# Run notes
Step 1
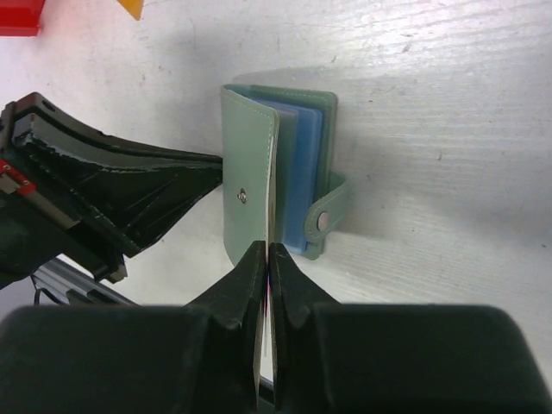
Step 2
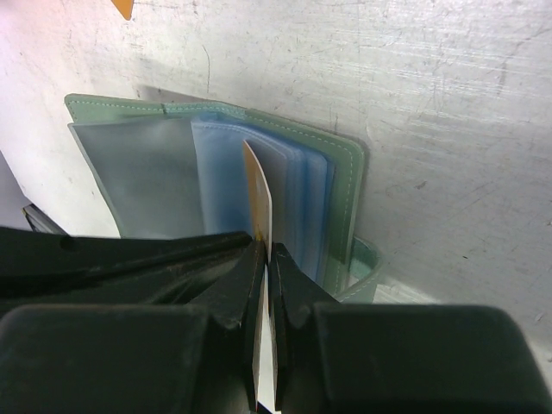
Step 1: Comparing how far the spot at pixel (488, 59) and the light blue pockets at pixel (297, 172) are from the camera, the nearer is the spot at pixel (488, 59).
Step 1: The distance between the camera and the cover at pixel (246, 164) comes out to 0.175 m.
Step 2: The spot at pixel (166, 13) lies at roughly 0.153 m from the camera.
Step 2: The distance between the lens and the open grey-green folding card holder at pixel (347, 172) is 0.128 m.
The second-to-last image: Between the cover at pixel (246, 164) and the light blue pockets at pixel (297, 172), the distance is 0.028 m.
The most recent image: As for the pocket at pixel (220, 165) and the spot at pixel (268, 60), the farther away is the pocket at pixel (220, 165).
